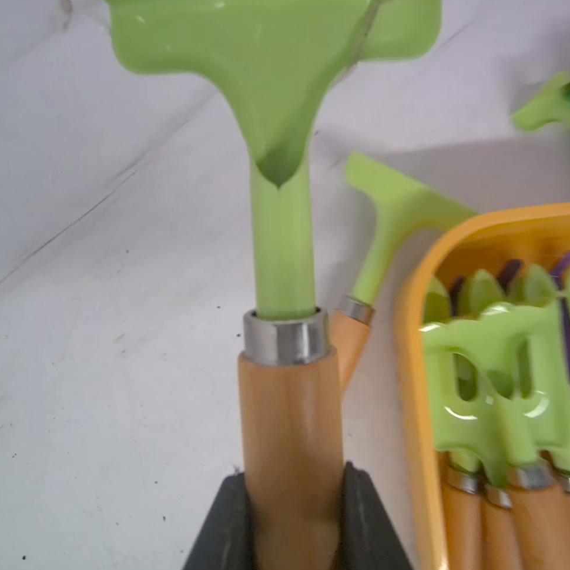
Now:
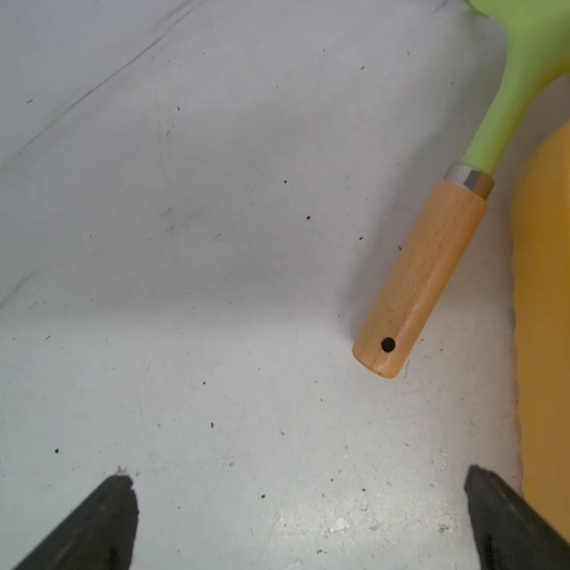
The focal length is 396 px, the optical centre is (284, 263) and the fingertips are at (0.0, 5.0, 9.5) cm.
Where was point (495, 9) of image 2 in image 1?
[365, 187]
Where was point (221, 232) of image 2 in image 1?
[167, 352]
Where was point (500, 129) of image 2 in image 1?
[375, 272]
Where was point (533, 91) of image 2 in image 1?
[397, 244]
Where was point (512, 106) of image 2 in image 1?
[382, 254]
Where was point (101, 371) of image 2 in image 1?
[64, 481]
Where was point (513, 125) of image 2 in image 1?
[384, 268]
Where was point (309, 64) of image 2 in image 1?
[234, 212]
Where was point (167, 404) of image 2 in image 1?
[124, 504]
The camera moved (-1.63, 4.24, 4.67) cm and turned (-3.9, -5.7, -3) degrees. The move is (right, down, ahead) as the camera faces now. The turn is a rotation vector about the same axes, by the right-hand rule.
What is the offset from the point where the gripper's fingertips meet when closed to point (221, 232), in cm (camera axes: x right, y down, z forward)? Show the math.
In image 1: (167, 352)
Lens distortion: small, but non-square pixels can throw off triangulation
Depth by eye ≈ 18.7 cm
Right of the camera ≈ -3.0 cm
Down from the camera ≈ -1.3 cm
Offset = (right, down, depth) - fingertips = (-3.0, -1.3, 18.7) - (0.0, 5.0, 9.5) = (-3.0, -6.3, 9.2) cm
Between the fingers? no
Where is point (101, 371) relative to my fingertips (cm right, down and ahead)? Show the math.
In image 1: (64, 481)
Lens distortion: small, but non-square pixels can throw off triangulation
Depth by eye ≈ 18.9 cm
Right of the camera ≈ -8.8 cm
Down from the camera ≈ 4.9 cm
Offset = (right, down, depth) - fingertips = (-8.8, 4.9, 18.9) - (0.0, 5.0, 9.5) = (-8.8, -0.1, 9.4) cm
Between the fingers? no
